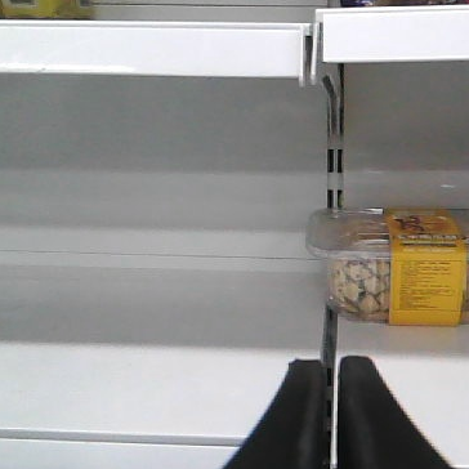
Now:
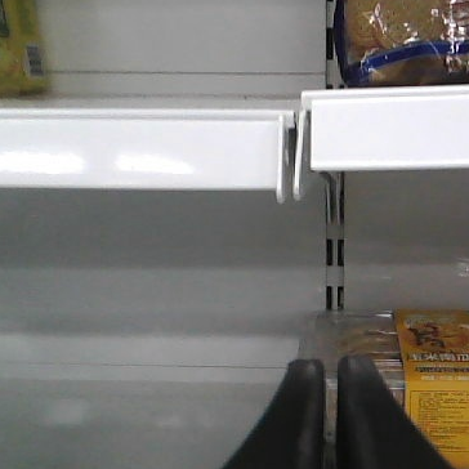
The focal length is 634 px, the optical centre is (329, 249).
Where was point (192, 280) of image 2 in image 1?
[215, 185]
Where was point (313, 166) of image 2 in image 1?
[326, 61]
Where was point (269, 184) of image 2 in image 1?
[293, 74]
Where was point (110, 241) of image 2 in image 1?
[145, 152]
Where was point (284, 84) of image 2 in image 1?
[292, 13]
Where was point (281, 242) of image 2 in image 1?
[290, 153]
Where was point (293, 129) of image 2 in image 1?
[309, 36]
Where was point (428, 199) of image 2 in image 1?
[414, 115]
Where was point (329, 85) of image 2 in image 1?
hidden
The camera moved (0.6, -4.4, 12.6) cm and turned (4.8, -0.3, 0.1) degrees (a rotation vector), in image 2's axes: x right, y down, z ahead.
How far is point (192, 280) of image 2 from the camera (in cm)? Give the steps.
Same point in image 1: (215, 185)
Lens distortion: small
Without the rotation = (215, 185) rotated by (-4.8, 0.3, -0.1) degrees = (219, 239)
Parallax in y = 239 - 280 = -41 px
Pixels from centre = 239 - 249 = -10 px
Depth = (focal length * move down - pixels from centre * move ahead) / parallax = (634 * (-4.4) - (-10) * 12.6) / (-41) = (-2789.6 - (-126)) / (-41) = -2663.6 / (-41) = 65.0 cm
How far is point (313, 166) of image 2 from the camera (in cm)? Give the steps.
Same point in image 1: (326, 61)
Lens distortion: small
Without the rotation = (326, 61) rotated by (-4.8, 0.3, -0.1) degrees = (329, 118)
Parallax in y = 118 - 166 = -48 px
Pixels from centre = 118 - 249 = -131 px
Depth = (focal length * move down - pixels from centre * move ahead) / parallax = (634 * (-4.4) - (-131) * 12.6) / (-48) = (-2789.6 - (-1650.6)) / (-48) = -1139 / (-48) = 23.7 cm
